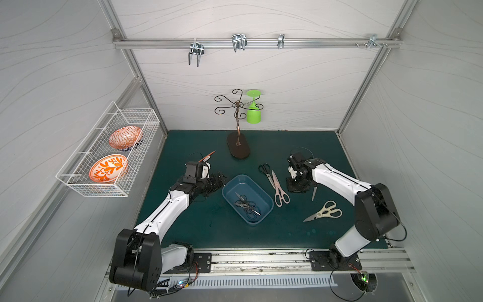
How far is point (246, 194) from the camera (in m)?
0.941
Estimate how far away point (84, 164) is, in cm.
60.3
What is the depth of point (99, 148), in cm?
66.6
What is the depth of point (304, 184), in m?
0.749
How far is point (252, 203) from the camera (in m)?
0.899
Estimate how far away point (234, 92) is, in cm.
96.9
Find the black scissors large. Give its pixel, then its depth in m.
(264, 167), 1.048 m
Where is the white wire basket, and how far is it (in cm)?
(109, 162), 64.9 cm
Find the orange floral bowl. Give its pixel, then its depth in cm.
(107, 168), 64.5 cm
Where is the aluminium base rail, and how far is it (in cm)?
(226, 262), 76.7 cm
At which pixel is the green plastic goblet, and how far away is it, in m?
(253, 113), 1.007 m
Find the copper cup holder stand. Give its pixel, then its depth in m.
(238, 144), 1.147 m
